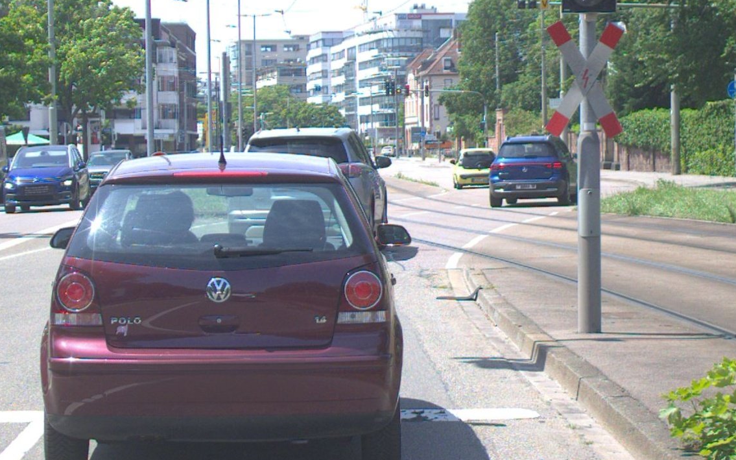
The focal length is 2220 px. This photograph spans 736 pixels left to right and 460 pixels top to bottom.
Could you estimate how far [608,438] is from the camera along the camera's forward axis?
11.6 metres

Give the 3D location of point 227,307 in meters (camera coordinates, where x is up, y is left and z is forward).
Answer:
(-0.32, 0.57, 9.09)

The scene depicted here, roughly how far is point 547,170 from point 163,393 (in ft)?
139

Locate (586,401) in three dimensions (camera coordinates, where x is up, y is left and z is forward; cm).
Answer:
(-100, -128, 1305)

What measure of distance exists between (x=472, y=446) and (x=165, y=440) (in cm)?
264

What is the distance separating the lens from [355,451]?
9.27 m

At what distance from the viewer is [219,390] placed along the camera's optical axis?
913 cm

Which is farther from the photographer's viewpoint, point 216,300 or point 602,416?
point 602,416

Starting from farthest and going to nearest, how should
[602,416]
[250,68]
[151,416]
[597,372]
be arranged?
[250,68], [597,372], [602,416], [151,416]

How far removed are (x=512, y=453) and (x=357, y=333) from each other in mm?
2078

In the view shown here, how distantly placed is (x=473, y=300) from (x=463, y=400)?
7882 mm

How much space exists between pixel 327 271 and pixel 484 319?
9.77 meters

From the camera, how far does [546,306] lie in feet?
62.4

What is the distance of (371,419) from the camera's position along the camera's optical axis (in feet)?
30.4

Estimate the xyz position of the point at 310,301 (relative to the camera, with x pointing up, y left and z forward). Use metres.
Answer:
(-0.29, 0.24, 9.20)

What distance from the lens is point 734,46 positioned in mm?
61698

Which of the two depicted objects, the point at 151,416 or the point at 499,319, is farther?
the point at 499,319

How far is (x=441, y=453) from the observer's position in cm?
1118

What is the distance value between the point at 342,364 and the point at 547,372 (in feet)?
18.8

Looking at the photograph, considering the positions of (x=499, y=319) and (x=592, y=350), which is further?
(x=499, y=319)

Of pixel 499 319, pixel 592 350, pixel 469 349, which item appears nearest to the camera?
pixel 592 350

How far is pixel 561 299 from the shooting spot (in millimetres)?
19817

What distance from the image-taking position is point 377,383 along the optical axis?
362 inches
